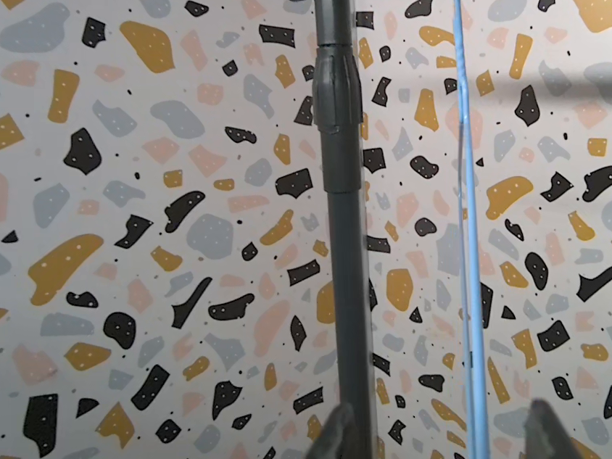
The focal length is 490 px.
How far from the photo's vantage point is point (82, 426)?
2.076ft

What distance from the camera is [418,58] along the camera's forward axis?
627 millimetres

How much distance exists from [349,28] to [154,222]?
1.288 feet

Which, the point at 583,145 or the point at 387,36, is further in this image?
the point at 387,36

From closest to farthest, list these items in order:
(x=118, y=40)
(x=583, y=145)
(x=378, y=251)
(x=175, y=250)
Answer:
(x=583, y=145), (x=118, y=40), (x=175, y=250), (x=378, y=251)

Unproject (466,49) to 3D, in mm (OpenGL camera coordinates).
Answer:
(199, 210, -565)

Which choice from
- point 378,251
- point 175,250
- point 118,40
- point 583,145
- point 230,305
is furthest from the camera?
point 378,251

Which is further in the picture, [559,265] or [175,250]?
[175,250]

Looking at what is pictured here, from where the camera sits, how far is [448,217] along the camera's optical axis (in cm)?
64.7

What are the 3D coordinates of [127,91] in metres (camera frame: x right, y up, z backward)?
(-0.187, 0.146, -0.596)

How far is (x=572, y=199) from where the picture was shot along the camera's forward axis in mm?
501

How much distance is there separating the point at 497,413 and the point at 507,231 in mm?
240

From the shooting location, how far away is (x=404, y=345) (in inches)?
30.16

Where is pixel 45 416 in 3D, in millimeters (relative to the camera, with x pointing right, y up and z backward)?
(-244, -166, -611)

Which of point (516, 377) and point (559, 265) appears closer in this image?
point (559, 265)

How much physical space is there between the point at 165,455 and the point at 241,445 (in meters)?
0.10

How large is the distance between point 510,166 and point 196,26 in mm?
414

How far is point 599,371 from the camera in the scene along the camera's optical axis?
523 mm

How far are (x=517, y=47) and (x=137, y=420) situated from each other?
0.60 meters

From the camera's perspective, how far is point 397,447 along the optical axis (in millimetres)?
831

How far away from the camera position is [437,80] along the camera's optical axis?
610 millimetres

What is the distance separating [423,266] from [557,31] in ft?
1.18

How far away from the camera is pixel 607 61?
17.11 inches
